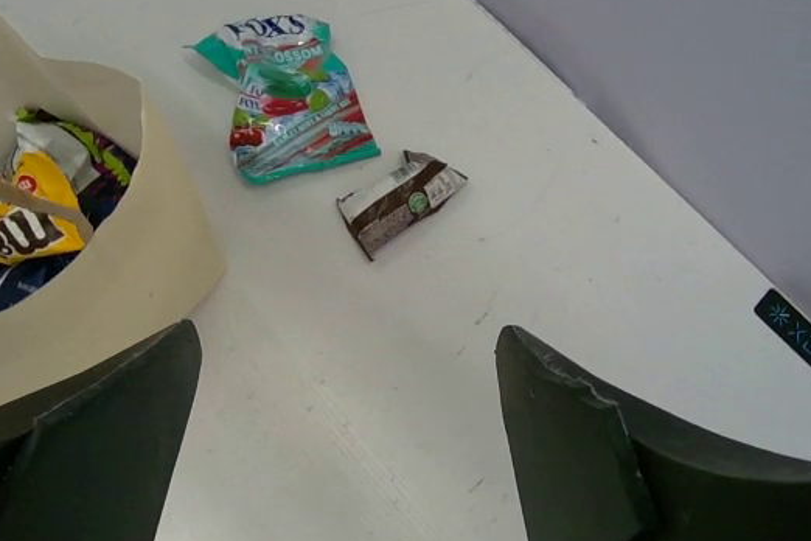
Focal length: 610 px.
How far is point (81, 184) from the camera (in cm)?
38.9
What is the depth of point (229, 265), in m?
0.499
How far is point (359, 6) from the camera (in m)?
0.594
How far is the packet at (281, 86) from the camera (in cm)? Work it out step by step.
Physical span ≈ 14.5 cm
Opposite edges: (257, 18), (312, 170)
Span in pixels = √((312 - 257)² + (170 - 18)²) = 162 px
Depth = focal length · physical span / span in pixels = 610 · 14.5 / 162 = 54.6 cm
